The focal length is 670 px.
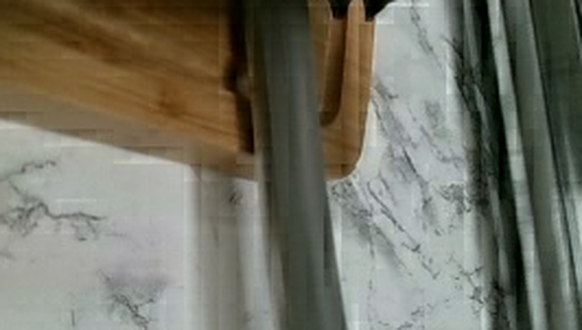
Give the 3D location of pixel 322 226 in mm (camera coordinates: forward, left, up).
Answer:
(156, -7, -14)

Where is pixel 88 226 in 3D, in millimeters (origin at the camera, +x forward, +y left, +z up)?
(151, 46, -14)

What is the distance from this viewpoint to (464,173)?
0.31 metres

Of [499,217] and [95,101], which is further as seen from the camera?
[499,217]

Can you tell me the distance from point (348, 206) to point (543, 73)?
5.13 inches

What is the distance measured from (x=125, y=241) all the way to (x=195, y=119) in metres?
0.03

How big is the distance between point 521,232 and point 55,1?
0.815 ft

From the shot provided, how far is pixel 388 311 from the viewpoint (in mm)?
246

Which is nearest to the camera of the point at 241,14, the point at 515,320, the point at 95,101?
the point at 95,101

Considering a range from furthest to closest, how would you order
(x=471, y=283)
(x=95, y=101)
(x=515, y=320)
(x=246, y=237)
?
(x=515, y=320) → (x=471, y=283) → (x=246, y=237) → (x=95, y=101)

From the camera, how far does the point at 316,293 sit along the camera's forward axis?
15.1 cm

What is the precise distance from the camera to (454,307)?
28.5cm

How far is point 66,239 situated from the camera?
14.6cm

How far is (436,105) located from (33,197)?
202 mm

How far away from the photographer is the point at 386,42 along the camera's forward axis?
0.27 metres

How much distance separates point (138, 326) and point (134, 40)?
0.07 meters

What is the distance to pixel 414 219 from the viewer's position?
0.889ft

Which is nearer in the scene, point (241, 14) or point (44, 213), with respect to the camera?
point (44, 213)

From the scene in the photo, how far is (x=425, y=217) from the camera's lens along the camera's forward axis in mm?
278

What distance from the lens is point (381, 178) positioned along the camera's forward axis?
257 millimetres

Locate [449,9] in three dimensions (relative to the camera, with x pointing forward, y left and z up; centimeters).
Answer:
(32.9, -7.6, 7.5)

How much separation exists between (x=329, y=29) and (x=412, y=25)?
102 millimetres

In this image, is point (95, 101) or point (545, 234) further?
point (545, 234)
